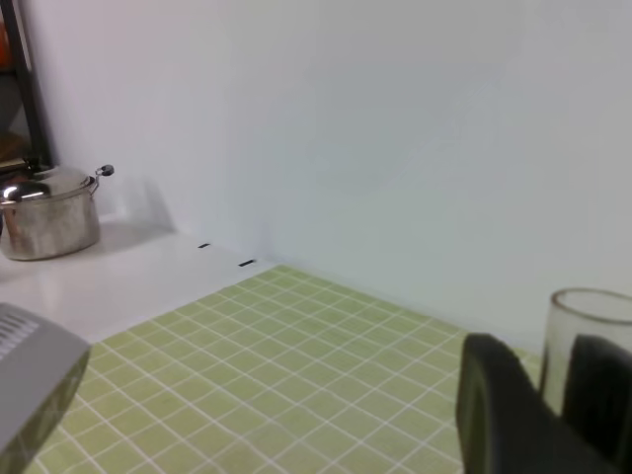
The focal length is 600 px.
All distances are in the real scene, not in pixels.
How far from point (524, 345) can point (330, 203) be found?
349 mm

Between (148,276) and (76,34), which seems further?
(76,34)

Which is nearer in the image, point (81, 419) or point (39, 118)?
point (81, 419)

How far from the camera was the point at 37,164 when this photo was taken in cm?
129.3

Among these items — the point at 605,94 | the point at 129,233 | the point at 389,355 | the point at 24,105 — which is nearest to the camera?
the point at 605,94

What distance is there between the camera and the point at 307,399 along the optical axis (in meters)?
0.68

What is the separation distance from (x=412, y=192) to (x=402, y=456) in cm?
36.1

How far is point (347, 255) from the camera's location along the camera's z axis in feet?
3.07

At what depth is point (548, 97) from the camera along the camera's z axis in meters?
0.64

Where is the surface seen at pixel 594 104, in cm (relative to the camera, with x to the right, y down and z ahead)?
(29.0, -15.0, 60.7)

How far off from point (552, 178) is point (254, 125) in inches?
19.97

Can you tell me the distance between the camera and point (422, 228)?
81.3cm

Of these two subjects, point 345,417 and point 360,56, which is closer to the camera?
point 345,417

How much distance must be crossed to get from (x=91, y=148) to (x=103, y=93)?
7.07 inches

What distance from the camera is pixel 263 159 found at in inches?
39.74

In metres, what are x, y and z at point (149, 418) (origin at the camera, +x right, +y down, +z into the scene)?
(-0.171, 0.181, 0.663)

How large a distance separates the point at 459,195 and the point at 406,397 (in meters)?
0.26

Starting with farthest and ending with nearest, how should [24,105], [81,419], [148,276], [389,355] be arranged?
[24,105], [148,276], [389,355], [81,419]

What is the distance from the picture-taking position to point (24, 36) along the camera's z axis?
154.0cm

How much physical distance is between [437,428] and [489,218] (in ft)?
0.87

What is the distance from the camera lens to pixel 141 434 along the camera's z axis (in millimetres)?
637

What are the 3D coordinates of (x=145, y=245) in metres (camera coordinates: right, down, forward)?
(-0.324, -0.017, 1.219)

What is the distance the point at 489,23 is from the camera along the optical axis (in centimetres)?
66.0
